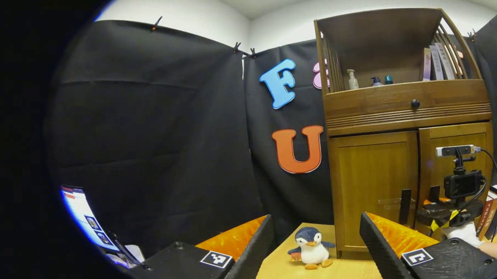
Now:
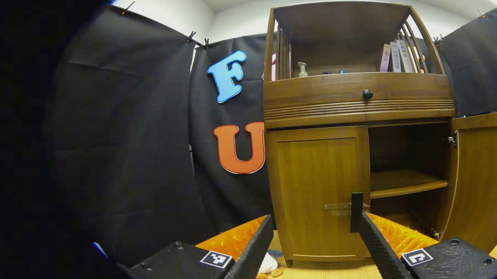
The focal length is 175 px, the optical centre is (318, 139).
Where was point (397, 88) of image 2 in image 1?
[440, 96]
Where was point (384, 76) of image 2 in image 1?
[428, 85]
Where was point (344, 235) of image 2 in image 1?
hidden
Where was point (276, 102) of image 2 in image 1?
[336, 112]
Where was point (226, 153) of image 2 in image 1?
[285, 155]
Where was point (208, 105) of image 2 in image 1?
[264, 111]
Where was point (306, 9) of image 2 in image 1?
[347, 20]
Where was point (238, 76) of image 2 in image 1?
[290, 83]
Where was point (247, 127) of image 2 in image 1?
[304, 131]
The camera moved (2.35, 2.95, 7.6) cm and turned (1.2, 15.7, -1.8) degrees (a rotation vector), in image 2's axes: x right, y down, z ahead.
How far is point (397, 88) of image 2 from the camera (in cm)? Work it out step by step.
Same point in image 1: (440, 96)
Lens distortion: too large to triangulate
Depth ≈ 41.1 cm
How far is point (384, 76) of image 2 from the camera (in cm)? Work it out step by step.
Same point in image 1: (428, 85)
Lens distortion: too large to triangulate
Depth ≈ 41.6 cm
